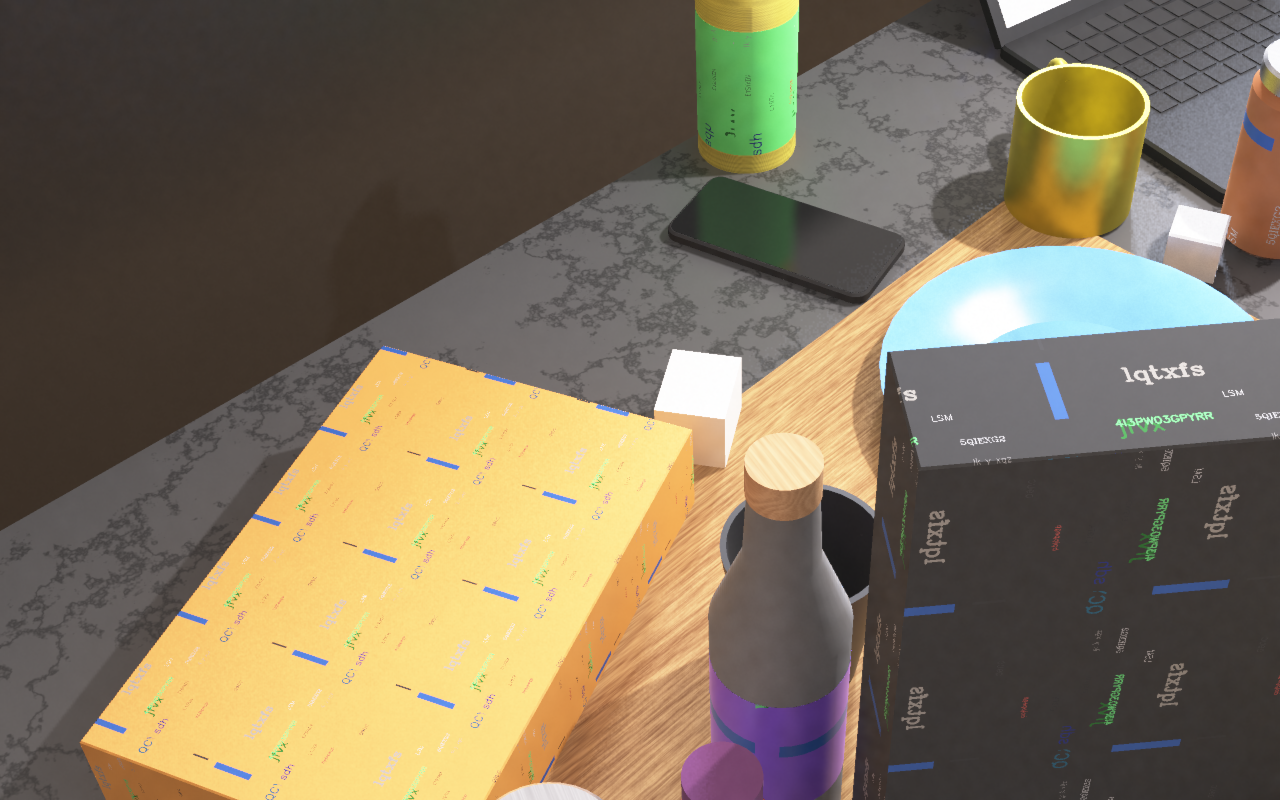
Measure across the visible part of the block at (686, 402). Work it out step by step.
Actual size ≈ 4.6 cm
Edges: (658, 395), (738, 416)
Size in the image = √((738 - 658)² + (416 - 395)²) = 83 px
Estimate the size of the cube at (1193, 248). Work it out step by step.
Actual size ≈ 3.9 cm
Edges: (1188, 273), (1203, 210)
Size in the image = √((1203 - 1188)² + (273 - 210)²) = 65 px
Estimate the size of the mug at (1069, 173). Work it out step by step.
Actual size ≈ 11.1 cm
Edges: (1057, 236), (1090, 65)
Size in the image = √((1090 - 1057)² + (236 - 65)²) = 174 px
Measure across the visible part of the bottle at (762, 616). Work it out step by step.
Actual size ≈ 5.9 cm
Edges: (708, 616), (852, 616)
Size in the image = 852 - 708 = 144 px
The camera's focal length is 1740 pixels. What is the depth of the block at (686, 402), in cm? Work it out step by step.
Depth = focal length × actual size / size in the image = 1740 × 4.6 / 83 = 96.4 cm
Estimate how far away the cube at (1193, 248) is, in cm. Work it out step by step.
Depth = focal length × actual size / size in the image = 1740 × 3.9 / 65 = 104.4 cm
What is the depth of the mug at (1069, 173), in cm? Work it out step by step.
Depth = focal length × actual size / size in the image = 1740 × 11.1 / 174 = 111.0 cm
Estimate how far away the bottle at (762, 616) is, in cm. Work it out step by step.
Depth = focal length × actual size / size in the image = 1740 × 5.9 / 144 = 71.3 cm
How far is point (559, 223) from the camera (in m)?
1.137
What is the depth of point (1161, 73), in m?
1.206
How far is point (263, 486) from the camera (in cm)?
98.1
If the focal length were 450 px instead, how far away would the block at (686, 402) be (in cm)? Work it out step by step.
Depth = focal length × actual size / size in the image = 450 × 4.6 / 83 = 24.9 cm
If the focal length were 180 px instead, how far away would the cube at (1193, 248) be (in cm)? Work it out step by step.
Depth = focal length × actual size / size in the image = 180 × 3.9 / 65 = 10.8 cm
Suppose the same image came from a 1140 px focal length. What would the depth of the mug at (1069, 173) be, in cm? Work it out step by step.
Depth = focal length × actual size / size in the image = 1140 × 11.1 / 174 = 72.7 cm
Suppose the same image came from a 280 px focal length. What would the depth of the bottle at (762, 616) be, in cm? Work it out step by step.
Depth = focal length × actual size / size in the image = 280 × 5.9 / 144 = 11.5 cm
